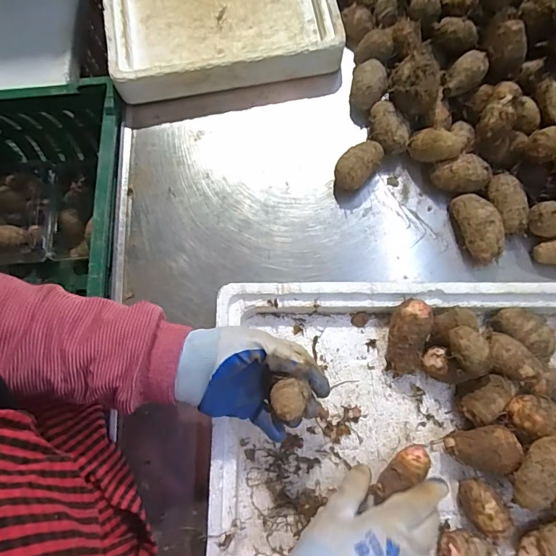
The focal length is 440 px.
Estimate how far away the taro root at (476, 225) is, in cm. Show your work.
Edge pixels: (465, 194), (489, 264)
Real size: about 8.5 cm
Size in pixels = sqrt((489 - 465)^2 + (264 - 194)^2) = 74 px
Depth = focal length * real size / size in pixels = 440 * 8.5 / 74 = 50.5 cm
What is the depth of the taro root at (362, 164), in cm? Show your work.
Edge pixels: (381, 146), (335, 194)
Real size: about 8.0 cm
Size in pixels = sqrt((381 - 335)^2 + (194 - 146)^2) = 66 px
Depth = focal length * real size / size in pixels = 440 * 8.0 / 66 = 53.3 cm
